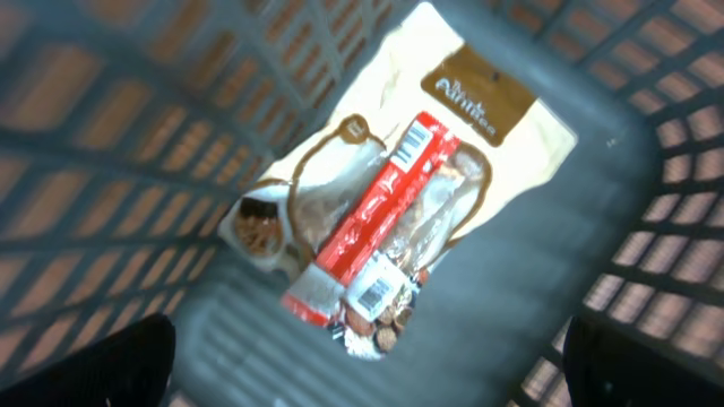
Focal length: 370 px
You're trying to reach the beige snack pouch at (428,77). Move left or right?
A: right
B: left
A
Distance of the beige snack pouch at (428,77) from the lens?
A: 1.08 m
B: 0.26 m
C: 0.13 m
D: 0.53 m
B
up or down, tool frame, gripper line to the beige snack pouch at (428,77), how far
A: up 0.04 m
B: down 0.04 m
A
